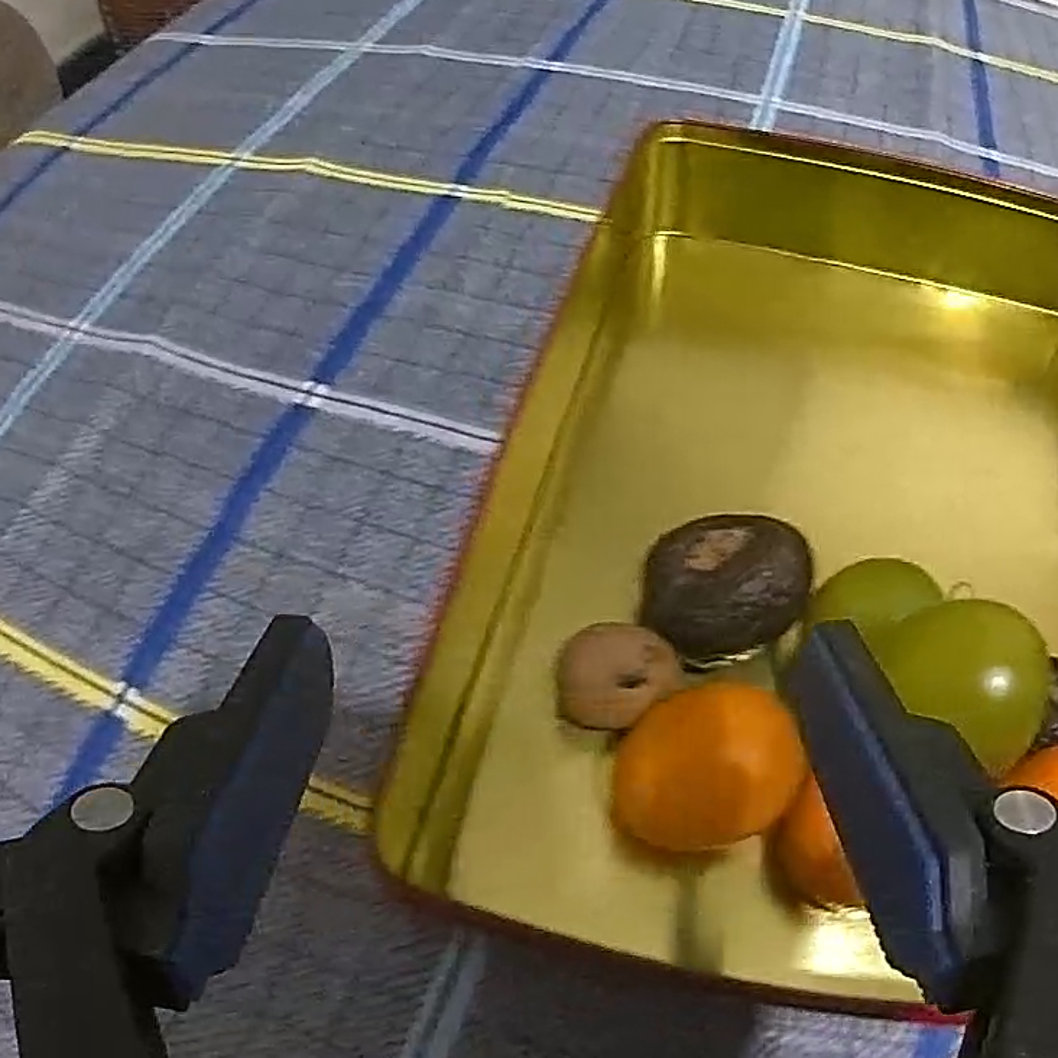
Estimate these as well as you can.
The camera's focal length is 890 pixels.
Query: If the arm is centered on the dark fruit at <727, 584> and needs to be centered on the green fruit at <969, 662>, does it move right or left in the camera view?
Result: Right.
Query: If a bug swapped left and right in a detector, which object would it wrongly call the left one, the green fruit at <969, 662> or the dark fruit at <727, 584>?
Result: The green fruit.
